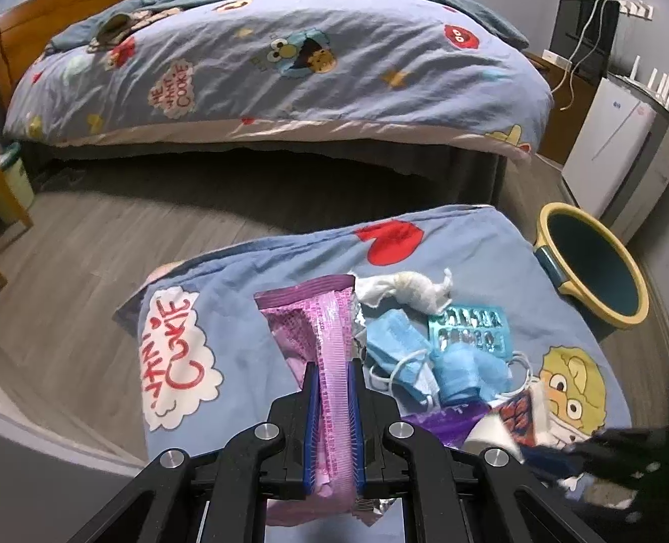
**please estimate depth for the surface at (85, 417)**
about 39.7 centimetres

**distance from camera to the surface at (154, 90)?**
about 60.3 centimetres

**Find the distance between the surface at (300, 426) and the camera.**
about 8.2 centimetres

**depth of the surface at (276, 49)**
about 52.0 centimetres

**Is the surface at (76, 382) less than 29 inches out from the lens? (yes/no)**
yes

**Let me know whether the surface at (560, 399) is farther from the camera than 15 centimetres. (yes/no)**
yes

